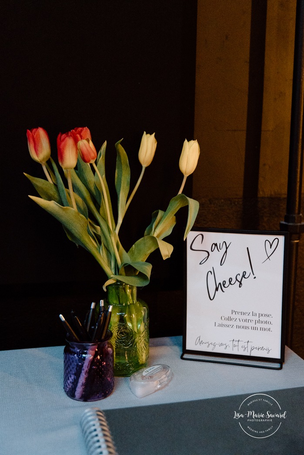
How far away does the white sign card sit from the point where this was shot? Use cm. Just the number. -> 122.2
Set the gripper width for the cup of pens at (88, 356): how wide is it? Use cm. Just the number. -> 8.1
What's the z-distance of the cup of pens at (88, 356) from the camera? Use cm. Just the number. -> 108.2
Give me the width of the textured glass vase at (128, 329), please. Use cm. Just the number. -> 6.5
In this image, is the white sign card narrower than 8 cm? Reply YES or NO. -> NO
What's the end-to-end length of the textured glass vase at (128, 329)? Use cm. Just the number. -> 16.1
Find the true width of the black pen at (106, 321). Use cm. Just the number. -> 0.9
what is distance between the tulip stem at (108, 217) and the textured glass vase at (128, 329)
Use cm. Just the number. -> 20.3
